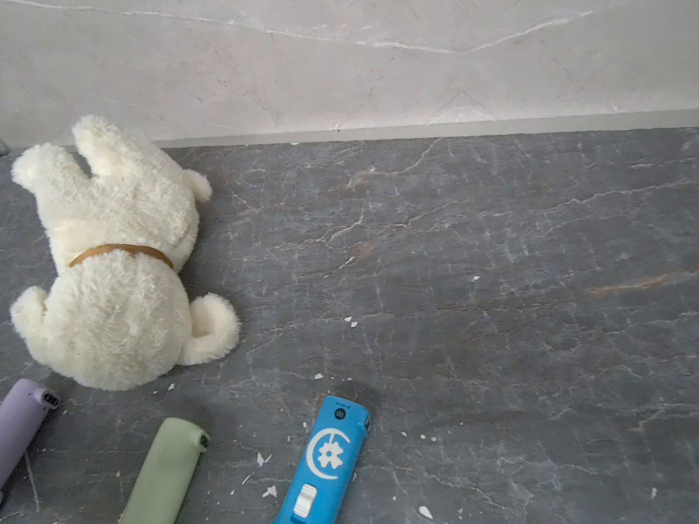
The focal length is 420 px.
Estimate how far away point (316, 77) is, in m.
0.458
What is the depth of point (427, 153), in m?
0.425
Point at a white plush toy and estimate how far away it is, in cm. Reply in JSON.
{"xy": [115, 324], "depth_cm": 31.8}
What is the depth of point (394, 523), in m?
0.280
